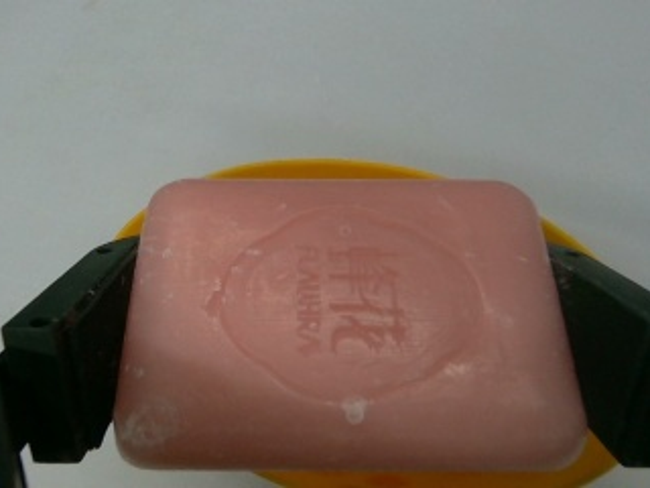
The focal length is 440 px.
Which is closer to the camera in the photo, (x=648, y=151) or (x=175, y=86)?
(x=648, y=151)

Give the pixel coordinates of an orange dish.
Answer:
(321, 171)

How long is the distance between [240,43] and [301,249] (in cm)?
17.0

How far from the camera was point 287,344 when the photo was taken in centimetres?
7.1

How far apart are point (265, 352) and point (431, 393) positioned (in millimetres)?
27

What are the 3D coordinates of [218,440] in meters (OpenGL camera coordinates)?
(-0.016, -0.030, -0.067)

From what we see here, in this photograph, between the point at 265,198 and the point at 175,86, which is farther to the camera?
the point at 175,86

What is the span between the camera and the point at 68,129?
208mm

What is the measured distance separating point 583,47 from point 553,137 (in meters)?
0.044

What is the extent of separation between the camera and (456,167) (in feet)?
0.572

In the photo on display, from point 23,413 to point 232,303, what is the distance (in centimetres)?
3.5

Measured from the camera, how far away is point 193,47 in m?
0.215

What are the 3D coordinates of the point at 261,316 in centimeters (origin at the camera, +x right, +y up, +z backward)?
(-1.1, -1.2, -7.3)

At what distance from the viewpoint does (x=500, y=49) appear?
19.0cm

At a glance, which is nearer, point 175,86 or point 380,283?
point 380,283

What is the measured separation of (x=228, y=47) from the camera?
21.2cm

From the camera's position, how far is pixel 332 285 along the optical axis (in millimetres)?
75

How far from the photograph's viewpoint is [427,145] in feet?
0.588
